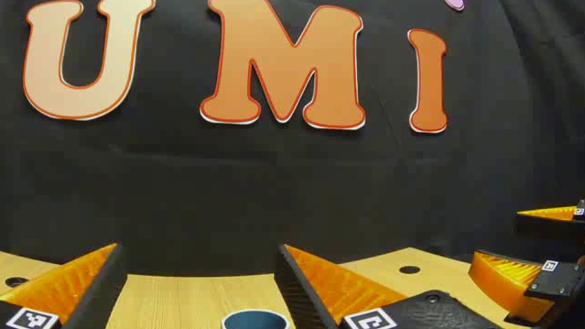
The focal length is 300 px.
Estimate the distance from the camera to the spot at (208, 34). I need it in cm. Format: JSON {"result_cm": 47.1}
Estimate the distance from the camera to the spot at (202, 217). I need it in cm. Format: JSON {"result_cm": 52.0}
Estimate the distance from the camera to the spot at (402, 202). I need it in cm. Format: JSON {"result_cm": 67.3}
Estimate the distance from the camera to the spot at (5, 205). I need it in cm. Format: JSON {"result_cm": 37.8}
